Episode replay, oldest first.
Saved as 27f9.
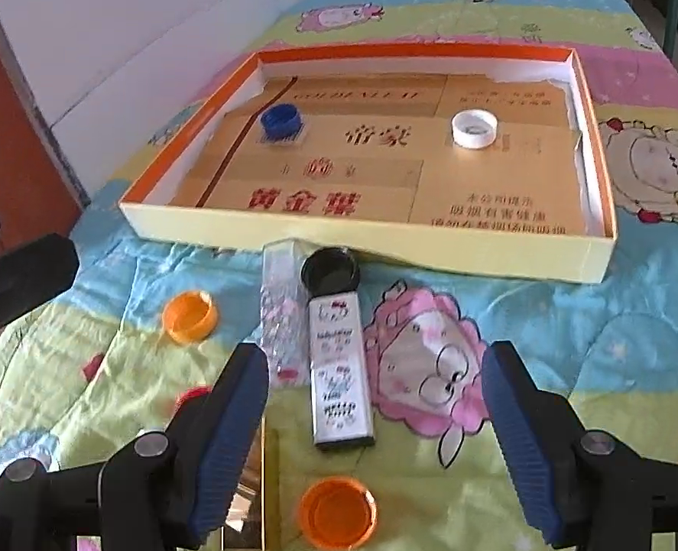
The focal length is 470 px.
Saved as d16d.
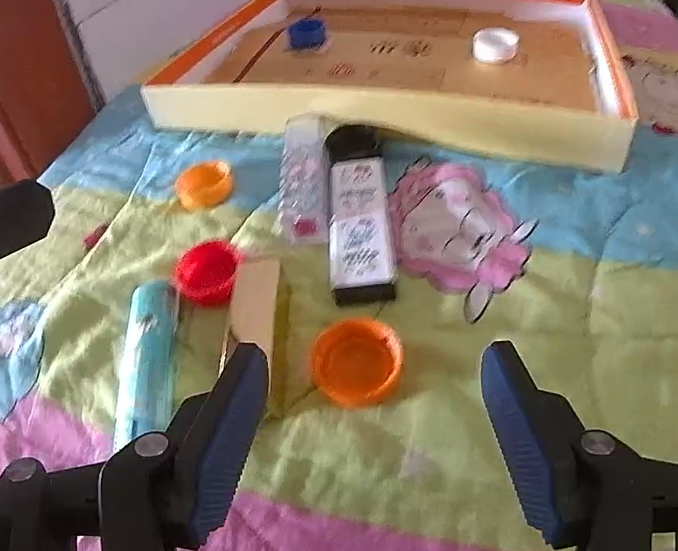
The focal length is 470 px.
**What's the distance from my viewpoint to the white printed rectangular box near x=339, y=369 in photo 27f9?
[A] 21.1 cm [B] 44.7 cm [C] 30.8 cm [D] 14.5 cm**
A

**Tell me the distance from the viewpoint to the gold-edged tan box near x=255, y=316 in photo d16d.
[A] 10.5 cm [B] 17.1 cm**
B

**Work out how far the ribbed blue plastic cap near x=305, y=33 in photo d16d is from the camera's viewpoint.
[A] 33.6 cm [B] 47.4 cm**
A

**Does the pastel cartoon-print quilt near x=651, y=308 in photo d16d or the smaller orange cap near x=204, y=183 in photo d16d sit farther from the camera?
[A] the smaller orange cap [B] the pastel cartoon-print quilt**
A

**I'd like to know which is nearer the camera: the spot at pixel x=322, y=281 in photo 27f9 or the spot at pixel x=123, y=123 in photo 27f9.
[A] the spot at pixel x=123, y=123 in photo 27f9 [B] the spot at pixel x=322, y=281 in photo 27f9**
B

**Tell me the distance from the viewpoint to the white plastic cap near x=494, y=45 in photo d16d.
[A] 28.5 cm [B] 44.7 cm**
A

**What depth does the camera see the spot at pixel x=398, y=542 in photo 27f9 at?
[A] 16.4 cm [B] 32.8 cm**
A

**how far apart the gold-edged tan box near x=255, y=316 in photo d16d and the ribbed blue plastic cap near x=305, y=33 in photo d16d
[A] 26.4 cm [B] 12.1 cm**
A

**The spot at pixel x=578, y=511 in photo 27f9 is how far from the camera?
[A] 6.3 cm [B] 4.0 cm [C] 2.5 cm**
A

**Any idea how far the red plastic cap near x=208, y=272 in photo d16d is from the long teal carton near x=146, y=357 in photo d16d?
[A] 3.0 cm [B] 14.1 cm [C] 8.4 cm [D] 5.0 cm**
D

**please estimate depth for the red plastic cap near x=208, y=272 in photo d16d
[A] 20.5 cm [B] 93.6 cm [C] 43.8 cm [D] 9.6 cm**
A

